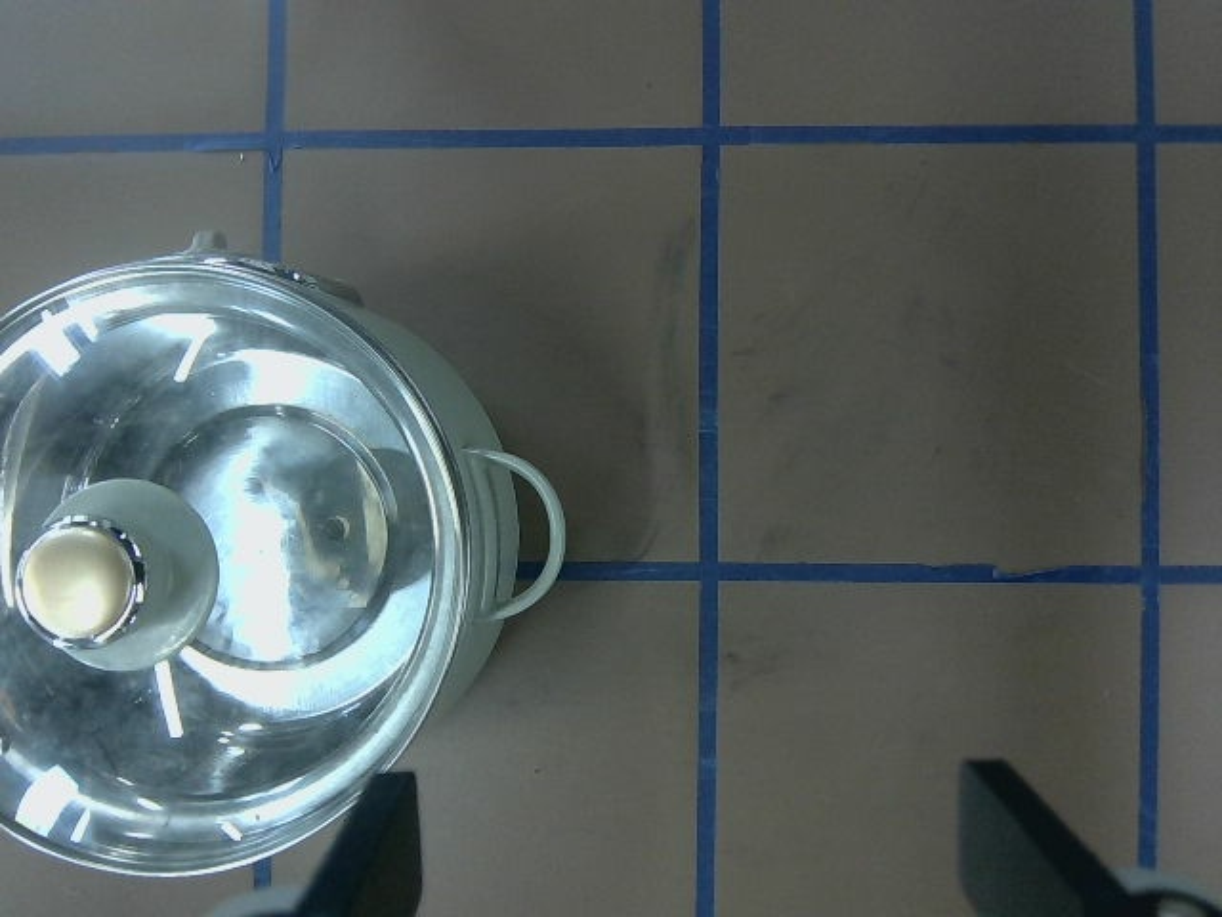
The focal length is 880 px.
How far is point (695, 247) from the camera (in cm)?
48.0
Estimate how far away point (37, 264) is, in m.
0.49
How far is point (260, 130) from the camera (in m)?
0.49
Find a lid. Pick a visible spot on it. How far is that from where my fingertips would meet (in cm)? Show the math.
Where the fingertips would meet: pixel (682, 784), depth ≈ 16.0 cm
Lid: pixel (201, 373), depth ≈ 42.9 cm
Ahead = object depth - fingertip depth = 42.9 - 16.0 = 26.9 cm
Right of the fingertips ≈ -21.6 cm
Down from the fingertips ≈ -9.9 cm
Total distance = √(ahead² + right² + down²) = √(26.9² + (-21.6)² + (-9.9)²) = 35.9 cm
